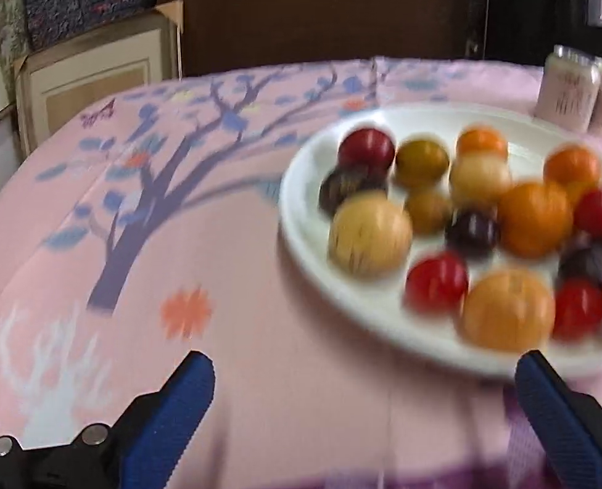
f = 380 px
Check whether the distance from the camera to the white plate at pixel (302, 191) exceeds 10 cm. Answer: Yes
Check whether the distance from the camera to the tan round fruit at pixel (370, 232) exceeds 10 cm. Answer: Yes
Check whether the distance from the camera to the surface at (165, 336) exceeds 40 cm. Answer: No
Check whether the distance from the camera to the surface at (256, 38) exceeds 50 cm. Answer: Yes
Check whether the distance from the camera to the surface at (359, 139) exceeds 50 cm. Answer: No
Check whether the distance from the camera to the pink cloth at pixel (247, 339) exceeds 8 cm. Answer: Yes
